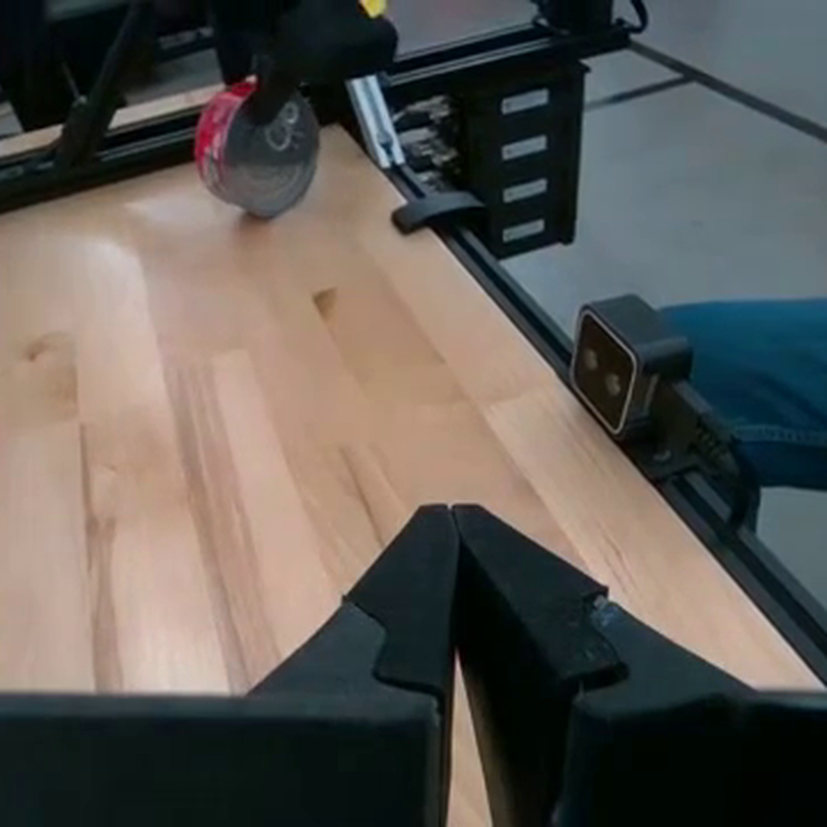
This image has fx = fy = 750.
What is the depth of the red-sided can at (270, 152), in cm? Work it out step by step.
Real size ≈ 8.1 cm
Edges: (198, 131), (314, 166)
Apparent size = sqrt((314 - 198)^2 + (166 - 131)^2) = 121 px
Depth = focal length * real size / apparent size = 750 * 8.1 / 121 = 50.2 cm
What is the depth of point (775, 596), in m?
0.27
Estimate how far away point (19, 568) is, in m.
0.32
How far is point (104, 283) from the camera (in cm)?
49.3
